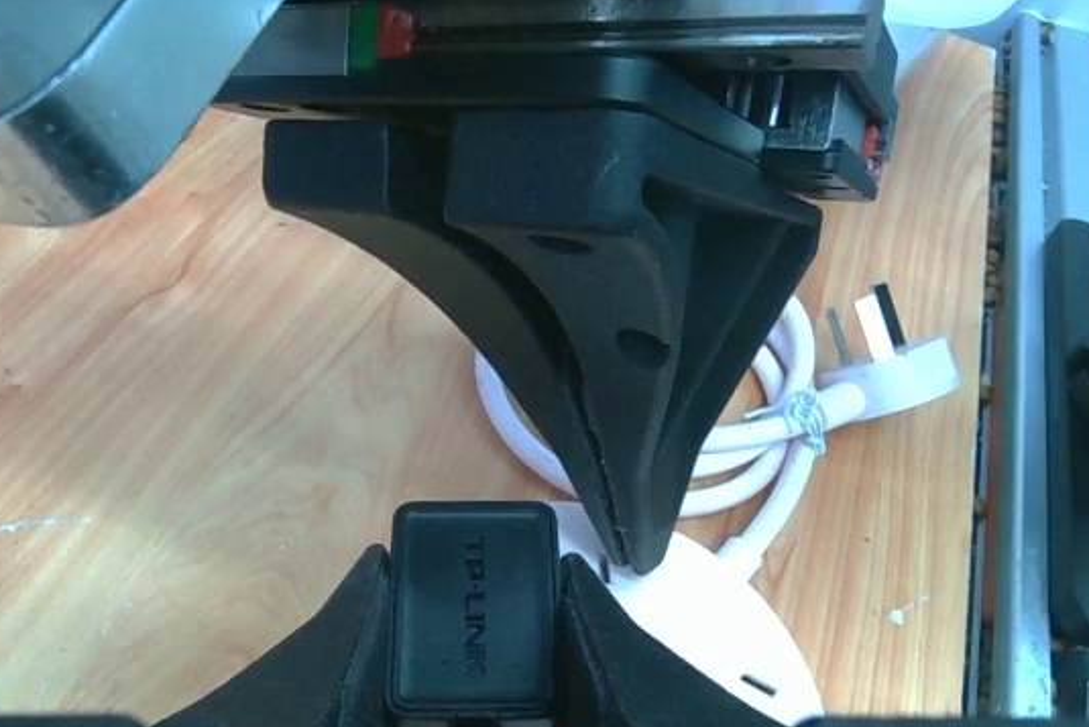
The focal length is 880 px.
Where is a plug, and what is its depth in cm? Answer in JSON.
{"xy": [908, 373], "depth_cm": 26.5}
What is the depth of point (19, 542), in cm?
20.9
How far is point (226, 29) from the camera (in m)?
0.06
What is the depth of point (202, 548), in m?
0.21
